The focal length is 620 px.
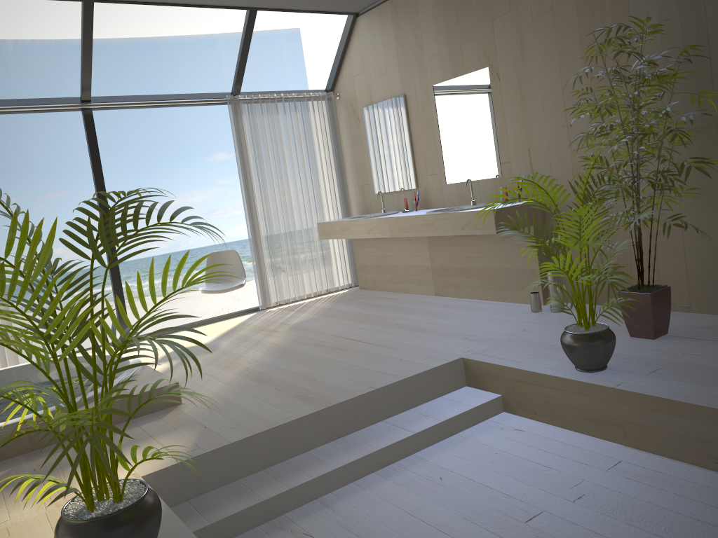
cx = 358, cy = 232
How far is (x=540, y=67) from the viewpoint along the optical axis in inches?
175

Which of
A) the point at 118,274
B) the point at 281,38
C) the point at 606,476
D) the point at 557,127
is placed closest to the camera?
the point at 606,476

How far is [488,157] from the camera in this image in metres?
4.99

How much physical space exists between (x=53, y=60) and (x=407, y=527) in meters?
15.0

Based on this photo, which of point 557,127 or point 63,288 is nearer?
point 63,288

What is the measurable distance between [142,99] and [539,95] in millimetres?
3405

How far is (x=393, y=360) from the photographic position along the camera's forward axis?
3720 millimetres

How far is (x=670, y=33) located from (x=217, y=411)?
336 centimetres

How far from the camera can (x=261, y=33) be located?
1624 cm

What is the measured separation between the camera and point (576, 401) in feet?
9.72

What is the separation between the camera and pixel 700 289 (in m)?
3.75

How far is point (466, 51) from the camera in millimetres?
4998

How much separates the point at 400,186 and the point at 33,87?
465 inches

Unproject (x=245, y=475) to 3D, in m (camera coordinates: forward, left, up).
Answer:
(2.80, 0.51, -1.10)

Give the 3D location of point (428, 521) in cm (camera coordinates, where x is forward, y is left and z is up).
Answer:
(239, -27, -112)

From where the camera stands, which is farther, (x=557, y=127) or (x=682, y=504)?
(x=557, y=127)

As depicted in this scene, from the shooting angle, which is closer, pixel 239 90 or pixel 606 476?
pixel 606 476

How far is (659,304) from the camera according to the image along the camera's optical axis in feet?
11.1

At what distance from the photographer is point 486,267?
16.4 ft

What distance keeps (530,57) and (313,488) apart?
3321 millimetres

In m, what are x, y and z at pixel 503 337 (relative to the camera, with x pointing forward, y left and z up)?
(3.88, -0.90, -0.66)

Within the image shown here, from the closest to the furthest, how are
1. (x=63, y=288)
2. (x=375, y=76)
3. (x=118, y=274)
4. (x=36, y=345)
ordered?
1. (x=63, y=288)
2. (x=118, y=274)
3. (x=375, y=76)
4. (x=36, y=345)

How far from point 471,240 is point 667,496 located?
2.92 metres
